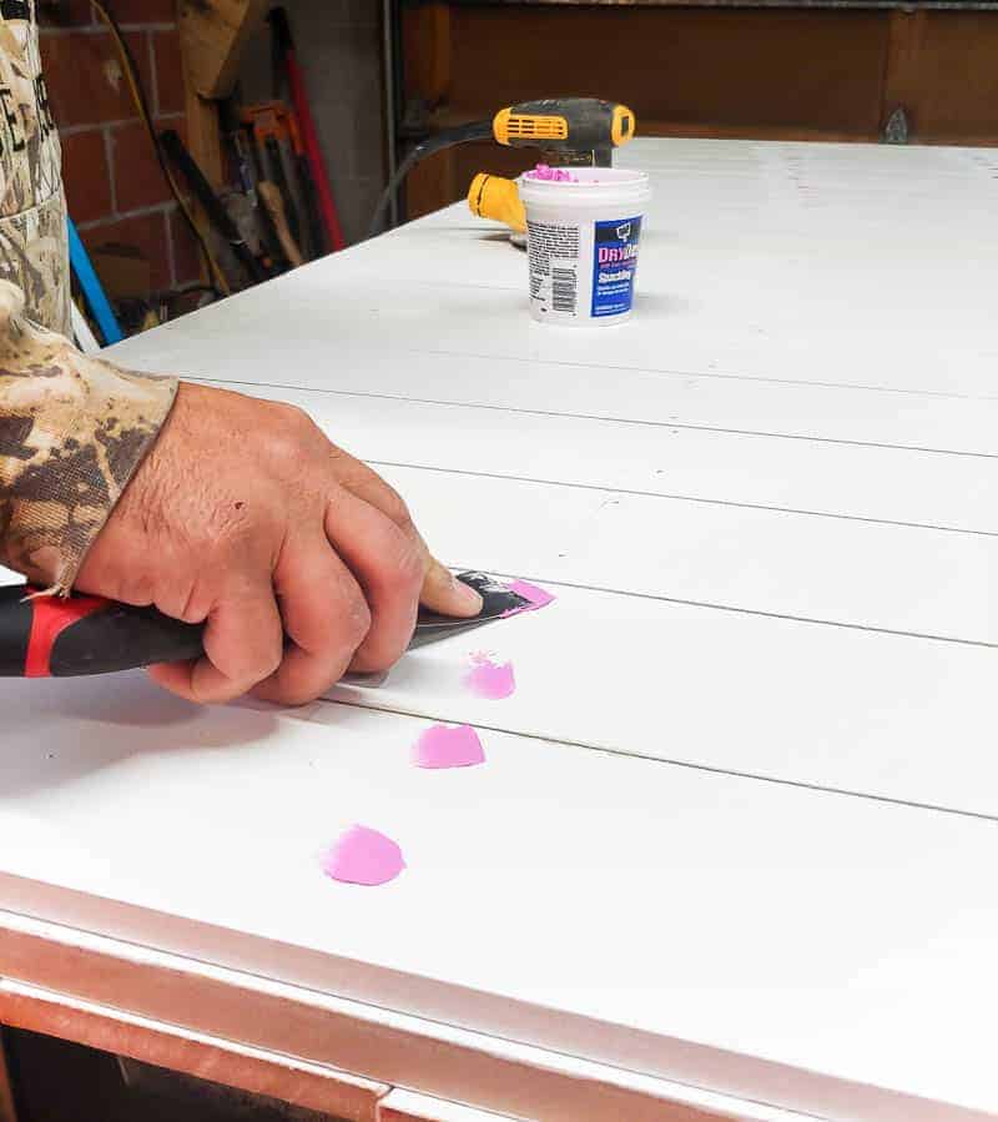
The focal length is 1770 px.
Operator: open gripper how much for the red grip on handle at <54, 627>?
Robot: 2.0 centimetres
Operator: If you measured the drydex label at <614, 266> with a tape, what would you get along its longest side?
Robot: 6.1 centimetres
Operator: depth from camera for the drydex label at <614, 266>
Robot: 112.4 centimetres
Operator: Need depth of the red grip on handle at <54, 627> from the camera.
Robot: 69.1 centimetres
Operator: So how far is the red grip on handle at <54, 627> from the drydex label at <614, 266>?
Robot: 54.2 centimetres
